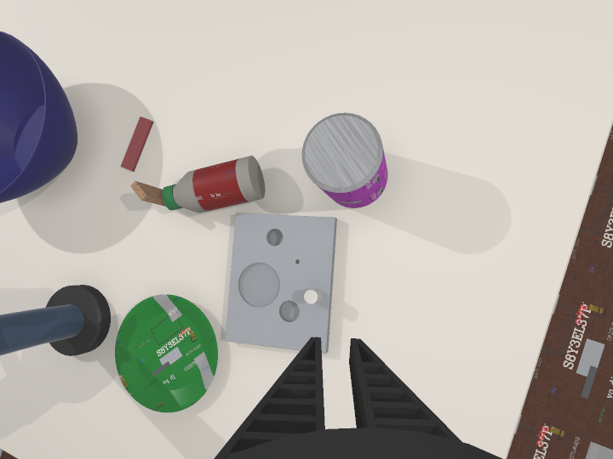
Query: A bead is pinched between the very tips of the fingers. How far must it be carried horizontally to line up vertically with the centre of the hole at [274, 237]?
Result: 0.138 m
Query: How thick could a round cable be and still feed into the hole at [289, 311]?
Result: 0.024 m
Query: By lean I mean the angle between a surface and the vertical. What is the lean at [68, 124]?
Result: 28°
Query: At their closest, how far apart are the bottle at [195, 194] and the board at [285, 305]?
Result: 0.009 m
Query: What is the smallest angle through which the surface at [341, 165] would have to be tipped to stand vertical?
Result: 90°
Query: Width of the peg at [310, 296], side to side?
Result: 0.015 m
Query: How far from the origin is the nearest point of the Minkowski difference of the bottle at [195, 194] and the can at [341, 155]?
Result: 0.072 m
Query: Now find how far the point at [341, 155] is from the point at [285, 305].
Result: 0.198 m
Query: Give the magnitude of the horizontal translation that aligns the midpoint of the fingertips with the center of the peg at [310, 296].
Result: 0.075 m
